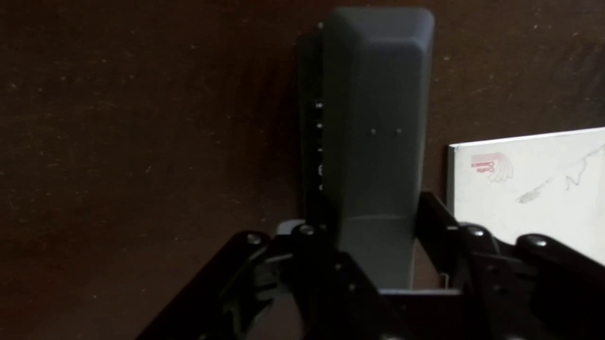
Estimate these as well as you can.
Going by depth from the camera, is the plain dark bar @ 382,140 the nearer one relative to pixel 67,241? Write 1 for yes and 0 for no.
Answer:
1
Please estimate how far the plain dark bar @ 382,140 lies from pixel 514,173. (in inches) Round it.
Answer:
5 inches
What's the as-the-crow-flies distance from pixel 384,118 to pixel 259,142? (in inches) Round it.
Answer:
3 inches
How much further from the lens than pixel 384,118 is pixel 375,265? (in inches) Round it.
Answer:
1 inch
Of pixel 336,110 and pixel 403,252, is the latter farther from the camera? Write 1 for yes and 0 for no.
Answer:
1
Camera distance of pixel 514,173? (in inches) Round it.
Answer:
8 inches
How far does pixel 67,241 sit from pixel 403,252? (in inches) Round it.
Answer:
7 inches
